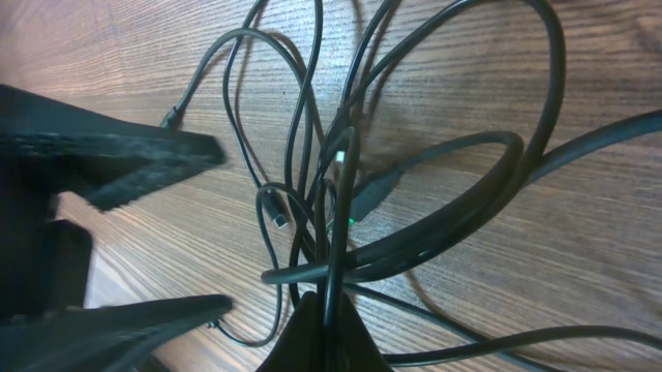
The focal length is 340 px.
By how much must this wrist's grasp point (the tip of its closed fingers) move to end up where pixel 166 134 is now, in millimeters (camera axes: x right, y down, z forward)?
(-59, -53, 27)

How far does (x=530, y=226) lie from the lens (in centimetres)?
12.9

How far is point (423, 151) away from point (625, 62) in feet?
0.233

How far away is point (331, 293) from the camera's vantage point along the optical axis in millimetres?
82

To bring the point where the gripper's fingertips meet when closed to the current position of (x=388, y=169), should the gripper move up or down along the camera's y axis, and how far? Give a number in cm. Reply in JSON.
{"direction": "up", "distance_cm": 4.2}

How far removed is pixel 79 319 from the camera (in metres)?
0.088

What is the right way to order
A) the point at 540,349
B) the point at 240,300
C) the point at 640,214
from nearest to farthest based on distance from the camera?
1. the point at 640,214
2. the point at 540,349
3. the point at 240,300

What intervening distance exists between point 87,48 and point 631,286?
46.8 cm

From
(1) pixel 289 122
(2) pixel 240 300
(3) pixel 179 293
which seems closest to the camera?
(1) pixel 289 122

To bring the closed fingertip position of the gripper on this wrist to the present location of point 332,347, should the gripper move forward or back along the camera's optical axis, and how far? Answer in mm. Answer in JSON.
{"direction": "back", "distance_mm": 25}

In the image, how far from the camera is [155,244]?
1.185 ft

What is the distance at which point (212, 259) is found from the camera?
29.1 centimetres

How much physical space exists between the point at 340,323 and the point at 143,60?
299mm

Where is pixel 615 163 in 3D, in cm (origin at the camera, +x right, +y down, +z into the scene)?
(9.4, -0.7, 10.8)

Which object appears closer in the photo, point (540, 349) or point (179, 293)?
point (540, 349)

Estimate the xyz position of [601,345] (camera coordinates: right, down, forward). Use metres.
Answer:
(0.101, 0.060, 0.123)

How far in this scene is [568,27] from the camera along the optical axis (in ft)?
0.354

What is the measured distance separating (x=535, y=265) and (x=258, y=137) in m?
0.164

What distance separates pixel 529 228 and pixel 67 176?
0.185m

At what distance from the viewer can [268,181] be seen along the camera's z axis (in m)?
0.219

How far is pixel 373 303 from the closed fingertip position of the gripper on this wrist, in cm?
10.1

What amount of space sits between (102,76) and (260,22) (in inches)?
9.80

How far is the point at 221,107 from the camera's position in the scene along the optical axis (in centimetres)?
23.2

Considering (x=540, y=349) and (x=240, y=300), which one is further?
(x=240, y=300)

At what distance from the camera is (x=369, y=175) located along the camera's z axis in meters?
0.169

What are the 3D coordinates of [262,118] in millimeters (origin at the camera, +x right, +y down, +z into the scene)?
(-41, -41, 209)

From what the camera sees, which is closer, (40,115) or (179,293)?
(40,115)
